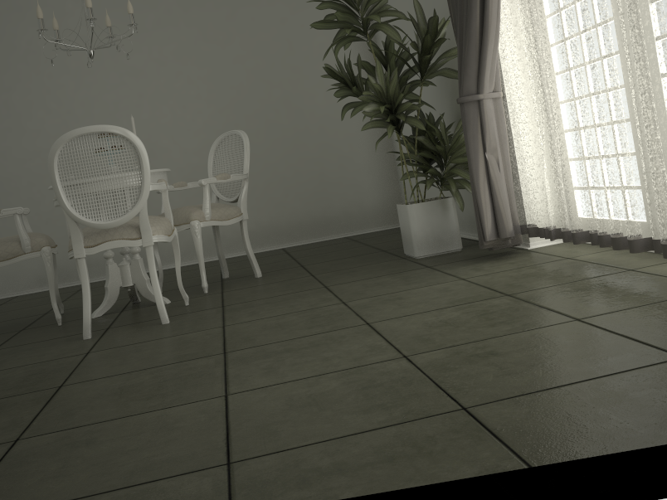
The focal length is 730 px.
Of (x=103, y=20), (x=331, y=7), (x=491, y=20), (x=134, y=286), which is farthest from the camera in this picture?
(x=103, y=20)

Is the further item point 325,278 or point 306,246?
point 306,246

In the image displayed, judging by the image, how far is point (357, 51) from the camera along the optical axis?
712cm

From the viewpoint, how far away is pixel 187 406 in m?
2.31

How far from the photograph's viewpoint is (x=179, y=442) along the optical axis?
6.55ft

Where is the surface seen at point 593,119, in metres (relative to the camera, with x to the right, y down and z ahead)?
(1.15, -0.57, 3.16)

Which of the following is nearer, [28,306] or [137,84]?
[28,306]

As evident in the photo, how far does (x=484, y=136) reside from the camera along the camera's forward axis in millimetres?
4066

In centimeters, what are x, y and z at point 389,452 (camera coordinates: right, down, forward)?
(12, 44, 168)

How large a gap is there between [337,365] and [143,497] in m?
0.93

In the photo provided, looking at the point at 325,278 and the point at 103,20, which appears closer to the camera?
the point at 325,278

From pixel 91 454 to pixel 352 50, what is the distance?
5.73 metres

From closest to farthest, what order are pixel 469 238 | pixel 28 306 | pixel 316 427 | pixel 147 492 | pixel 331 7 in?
pixel 147 492, pixel 316 427, pixel 331 7, pixel 469 238, pixel 28 306

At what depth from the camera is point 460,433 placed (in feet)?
5.61

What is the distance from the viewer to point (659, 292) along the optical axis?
2716 millimetres

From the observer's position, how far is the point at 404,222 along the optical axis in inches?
192

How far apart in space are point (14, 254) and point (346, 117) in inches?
144

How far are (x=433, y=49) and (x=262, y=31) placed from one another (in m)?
3.00

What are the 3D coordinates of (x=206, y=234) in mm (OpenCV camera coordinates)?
(-1208, -154, 7032)

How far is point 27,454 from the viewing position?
6.96ft

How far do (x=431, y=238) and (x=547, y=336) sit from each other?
7.86 ft

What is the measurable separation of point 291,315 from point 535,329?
1.35 m

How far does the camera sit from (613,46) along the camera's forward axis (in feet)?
9.60
